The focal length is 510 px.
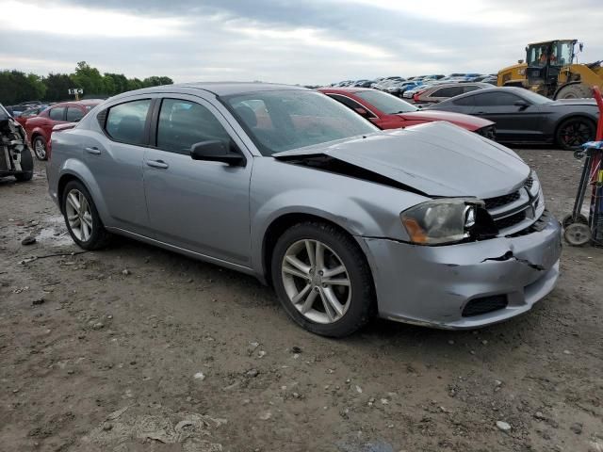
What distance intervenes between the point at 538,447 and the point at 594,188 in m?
3.24

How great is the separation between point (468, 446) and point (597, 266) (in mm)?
2768

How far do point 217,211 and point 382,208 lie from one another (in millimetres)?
1346

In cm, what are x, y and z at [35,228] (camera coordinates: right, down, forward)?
(-338, 3, 651)

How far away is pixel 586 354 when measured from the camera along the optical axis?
304 cm

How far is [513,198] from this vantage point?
326cm

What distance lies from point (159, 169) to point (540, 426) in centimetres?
316

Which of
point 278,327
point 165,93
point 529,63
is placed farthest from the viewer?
point 529,63

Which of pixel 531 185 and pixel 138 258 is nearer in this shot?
pixel 531 185

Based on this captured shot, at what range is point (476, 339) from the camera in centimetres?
328

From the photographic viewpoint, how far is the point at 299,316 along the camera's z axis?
11.3ft

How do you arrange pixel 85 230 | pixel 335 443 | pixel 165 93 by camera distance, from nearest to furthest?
pixel 335 443
pixel 165 93
pixel 85 230

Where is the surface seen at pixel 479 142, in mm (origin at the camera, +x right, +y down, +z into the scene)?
(1367, -642, 3947)

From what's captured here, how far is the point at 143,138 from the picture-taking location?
4383mm

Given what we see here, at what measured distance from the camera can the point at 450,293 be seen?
2.79 metres

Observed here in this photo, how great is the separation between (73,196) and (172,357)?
278 centimetres

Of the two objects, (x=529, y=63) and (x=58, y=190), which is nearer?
(x=58, y=190)

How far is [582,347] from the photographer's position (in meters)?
3.12

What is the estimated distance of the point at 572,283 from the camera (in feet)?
13.2

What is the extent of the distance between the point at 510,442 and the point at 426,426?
0.38m

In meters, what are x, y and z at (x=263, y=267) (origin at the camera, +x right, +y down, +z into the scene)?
(-0.27, 0.29, 3.58)

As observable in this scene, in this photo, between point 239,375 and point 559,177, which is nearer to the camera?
point 239,375

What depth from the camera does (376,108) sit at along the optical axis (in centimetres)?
884
